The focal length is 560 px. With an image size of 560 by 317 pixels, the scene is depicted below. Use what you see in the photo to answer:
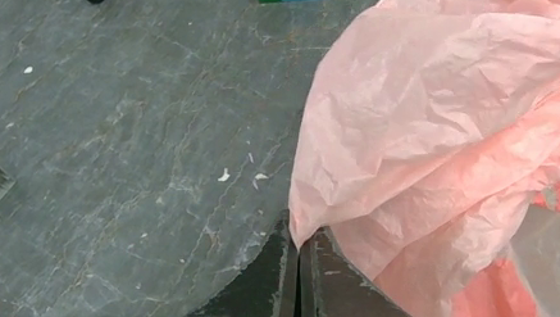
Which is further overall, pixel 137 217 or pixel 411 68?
pixel 137 217

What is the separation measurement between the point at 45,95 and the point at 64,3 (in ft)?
0.34

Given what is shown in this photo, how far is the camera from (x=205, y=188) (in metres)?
0.38

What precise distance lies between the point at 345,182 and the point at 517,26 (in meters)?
0.06

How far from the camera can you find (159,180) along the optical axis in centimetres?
38.7

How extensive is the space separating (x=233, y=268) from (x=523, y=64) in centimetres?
24.0

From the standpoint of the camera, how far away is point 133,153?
1.318 ft

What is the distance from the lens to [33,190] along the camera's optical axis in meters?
0.40

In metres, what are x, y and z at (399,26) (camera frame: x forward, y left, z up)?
(0.152, -0.033, 0.037)

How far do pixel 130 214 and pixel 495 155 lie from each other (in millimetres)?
277

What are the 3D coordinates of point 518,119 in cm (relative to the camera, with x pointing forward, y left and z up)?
(15.2, -6.7, 1.1)

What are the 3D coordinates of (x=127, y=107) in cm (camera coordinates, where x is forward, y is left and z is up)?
(42.6, 11.5, 3.9)

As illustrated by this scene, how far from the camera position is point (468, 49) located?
14.3 centimetres

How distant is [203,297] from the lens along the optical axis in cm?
33.8

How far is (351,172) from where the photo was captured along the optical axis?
0.453 feet

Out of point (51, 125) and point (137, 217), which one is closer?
point (137, 217)

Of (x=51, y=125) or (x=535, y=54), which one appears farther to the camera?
(x=51, y=125)

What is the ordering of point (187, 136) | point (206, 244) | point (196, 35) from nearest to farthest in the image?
point (206, 244)
point (187, 136)
point (196, 35)

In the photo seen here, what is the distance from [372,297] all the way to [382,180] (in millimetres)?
55

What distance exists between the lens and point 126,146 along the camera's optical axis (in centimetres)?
40.6

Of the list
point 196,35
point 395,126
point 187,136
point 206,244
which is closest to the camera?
point 395,126

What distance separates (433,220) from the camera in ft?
0.49

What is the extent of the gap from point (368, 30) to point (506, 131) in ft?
0.16
